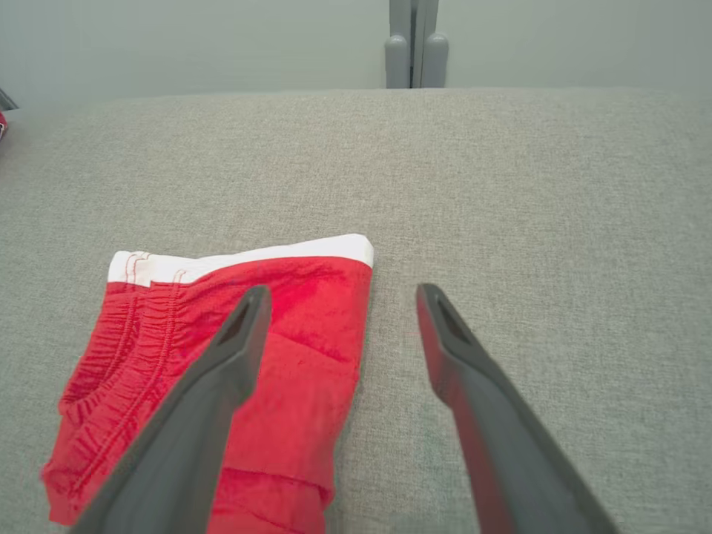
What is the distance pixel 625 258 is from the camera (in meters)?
0.236

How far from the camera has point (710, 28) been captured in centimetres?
55.2

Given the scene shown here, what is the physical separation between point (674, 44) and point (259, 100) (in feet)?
2.166

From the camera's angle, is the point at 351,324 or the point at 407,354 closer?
the point at 351,324

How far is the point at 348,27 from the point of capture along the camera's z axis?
627 millimetres

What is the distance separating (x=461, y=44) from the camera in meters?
0.631

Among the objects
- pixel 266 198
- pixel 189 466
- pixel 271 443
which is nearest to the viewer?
pixel 189 466

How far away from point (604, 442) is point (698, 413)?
5.2cm

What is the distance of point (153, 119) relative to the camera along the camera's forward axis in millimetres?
364

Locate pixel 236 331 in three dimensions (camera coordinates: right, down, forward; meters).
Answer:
(-0.030, 0.016, 0.088)

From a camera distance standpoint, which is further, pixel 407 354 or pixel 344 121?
pixel 344 121

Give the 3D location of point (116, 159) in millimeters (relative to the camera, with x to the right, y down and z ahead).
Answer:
(-228, -102, 328)

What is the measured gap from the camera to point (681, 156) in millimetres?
280

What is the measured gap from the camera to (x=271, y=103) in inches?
14.17

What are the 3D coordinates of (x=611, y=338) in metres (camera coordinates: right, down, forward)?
(0.142, 0.040, 0.211)

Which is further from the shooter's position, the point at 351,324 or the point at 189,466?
the point at 351,324

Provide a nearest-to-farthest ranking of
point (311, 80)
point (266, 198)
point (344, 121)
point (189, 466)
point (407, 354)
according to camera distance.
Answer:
point (189, 466) → point (407, 354) → point (266, 198) → point (344, 121) → point (311, 80)

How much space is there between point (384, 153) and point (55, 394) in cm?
29.2

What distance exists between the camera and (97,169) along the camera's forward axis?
323 mm

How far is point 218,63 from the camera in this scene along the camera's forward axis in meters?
0.703

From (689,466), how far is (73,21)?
103.2 centimetres

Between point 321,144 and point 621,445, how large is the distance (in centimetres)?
28.2

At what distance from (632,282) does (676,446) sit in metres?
0.090
